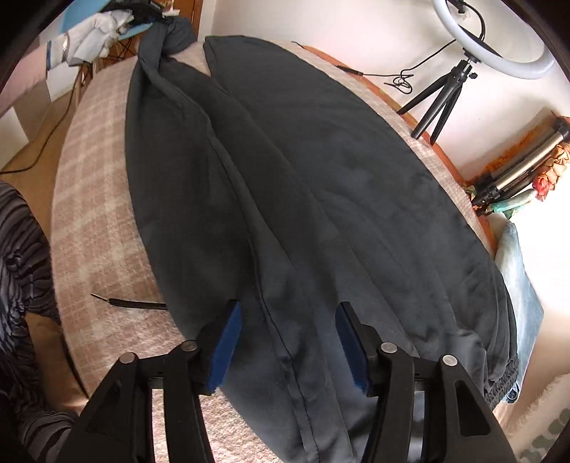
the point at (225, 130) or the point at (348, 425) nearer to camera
the point at (348, 425)
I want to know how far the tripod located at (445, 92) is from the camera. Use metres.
0.232 m
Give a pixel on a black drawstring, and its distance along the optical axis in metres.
(135, 303), 0.119 m
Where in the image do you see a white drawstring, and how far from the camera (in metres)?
not in frame
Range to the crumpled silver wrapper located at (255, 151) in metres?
not in frame
